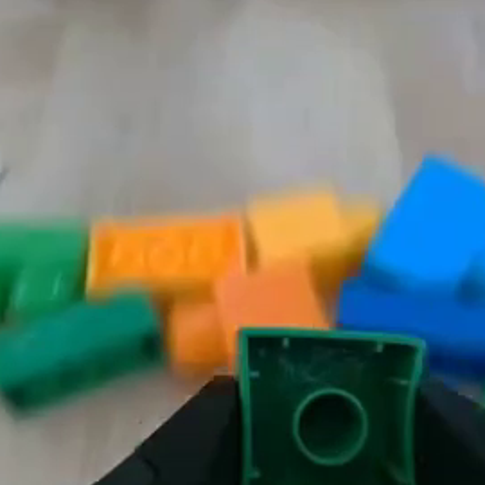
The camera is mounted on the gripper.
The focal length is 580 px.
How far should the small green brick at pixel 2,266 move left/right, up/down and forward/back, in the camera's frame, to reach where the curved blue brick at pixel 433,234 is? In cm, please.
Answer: 16.9 cm to the right, 1.3 cm up, 0.3 cm forward.
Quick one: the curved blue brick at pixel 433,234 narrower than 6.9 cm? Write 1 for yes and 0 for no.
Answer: 1
